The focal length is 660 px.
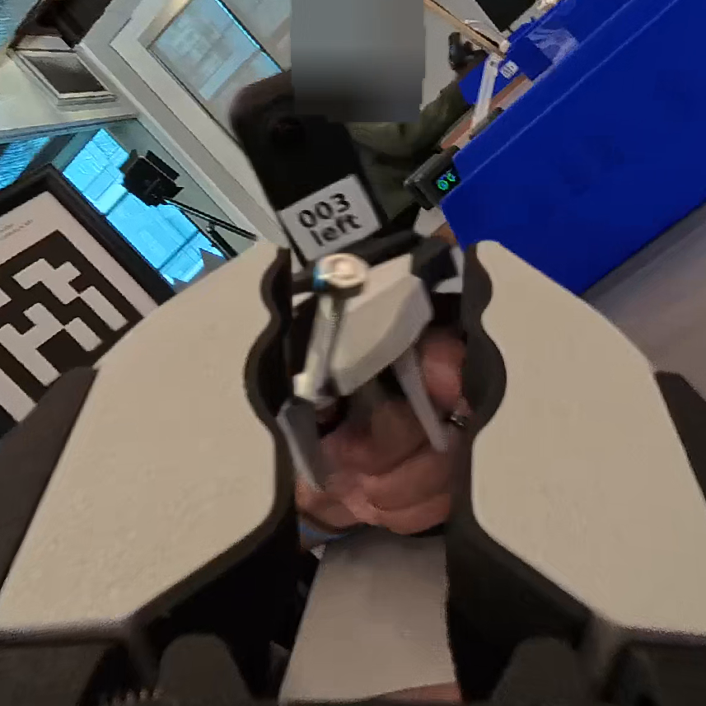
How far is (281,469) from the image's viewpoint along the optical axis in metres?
0.079

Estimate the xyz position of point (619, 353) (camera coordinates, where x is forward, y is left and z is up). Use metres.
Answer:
(0.095, -0.039, 0.001)

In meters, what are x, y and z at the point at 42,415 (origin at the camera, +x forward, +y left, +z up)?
(0.087, 0.039, -0.007)

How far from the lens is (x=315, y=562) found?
1.459 feet

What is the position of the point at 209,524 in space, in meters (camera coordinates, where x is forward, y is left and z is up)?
(0.074, 0.015, -0.018)

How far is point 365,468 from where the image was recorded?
26.0 cm

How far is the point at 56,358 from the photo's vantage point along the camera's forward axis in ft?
2.367

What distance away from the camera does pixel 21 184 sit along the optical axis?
29.67 inches

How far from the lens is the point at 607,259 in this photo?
1.289 ft

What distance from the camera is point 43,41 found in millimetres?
4563

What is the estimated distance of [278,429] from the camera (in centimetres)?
9.0

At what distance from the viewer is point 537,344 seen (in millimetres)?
97
